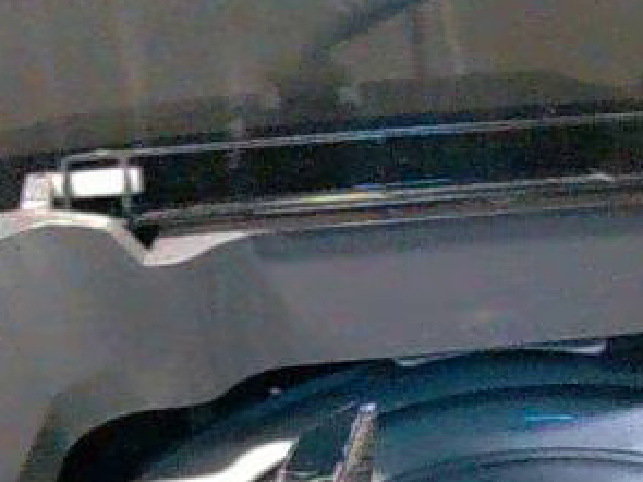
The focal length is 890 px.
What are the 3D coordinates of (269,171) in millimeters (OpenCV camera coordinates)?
(-20, -28, 367)

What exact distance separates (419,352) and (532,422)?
8.8cm

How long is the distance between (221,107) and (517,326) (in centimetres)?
15.7

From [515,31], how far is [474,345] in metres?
0.136

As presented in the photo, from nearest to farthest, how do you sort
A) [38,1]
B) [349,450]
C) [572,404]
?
1. [349,450]
2. [38,1]
3. [572,404]

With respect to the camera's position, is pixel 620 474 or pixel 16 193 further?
pixel 620 474

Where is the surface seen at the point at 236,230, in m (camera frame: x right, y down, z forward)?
(-0.034, -0.004, 0.365)

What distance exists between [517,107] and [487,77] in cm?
1.9

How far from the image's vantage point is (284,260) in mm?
368

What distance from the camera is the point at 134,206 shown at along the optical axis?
363 millimetres

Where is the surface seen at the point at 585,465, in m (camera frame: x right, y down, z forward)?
(0.136, 0.116, 0.441)

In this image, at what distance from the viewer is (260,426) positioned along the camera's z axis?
41.2 centimetres

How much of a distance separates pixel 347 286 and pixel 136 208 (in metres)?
0.091

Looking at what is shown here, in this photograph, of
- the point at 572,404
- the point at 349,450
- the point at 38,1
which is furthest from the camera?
the point at 572,404

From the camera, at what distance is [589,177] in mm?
367

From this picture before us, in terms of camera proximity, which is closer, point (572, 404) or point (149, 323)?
point (149, 323)

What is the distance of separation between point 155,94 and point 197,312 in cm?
8.9

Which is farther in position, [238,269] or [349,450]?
[238,269]

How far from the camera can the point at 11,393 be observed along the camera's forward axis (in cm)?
30.9

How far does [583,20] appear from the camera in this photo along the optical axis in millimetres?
373

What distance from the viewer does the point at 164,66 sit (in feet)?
1.199

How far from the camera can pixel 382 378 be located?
0.422 m

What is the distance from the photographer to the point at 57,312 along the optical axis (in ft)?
1.104
